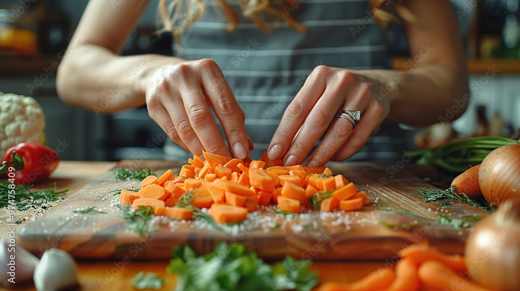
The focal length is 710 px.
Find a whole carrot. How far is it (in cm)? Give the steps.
Position in the image: (468, 183)
Opposite edges: (466, 195), (471, 167)
Apparent span = √((471 - 466)² + (195 - 167)²) = 28 px
Physical span ≈ 3.5 cm
Depth = focal length × physical span / apparent span = 710 × 3.5 / 28 = 88.8 cm
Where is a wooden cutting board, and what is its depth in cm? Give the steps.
Position in the image: (262, 226)
Opposite edges: (18, 234), (484, 215)
Apparent span = √((484 - 18)² + (234 - 215)²) = 466 px
Physical span ≈ 48.8 cm
Depth = focal length × physical span / apparent span = 710 × 48.8 / 466 = 74.4 cm
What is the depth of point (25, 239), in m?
0.733
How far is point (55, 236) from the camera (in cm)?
73.2
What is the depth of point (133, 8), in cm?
120.0
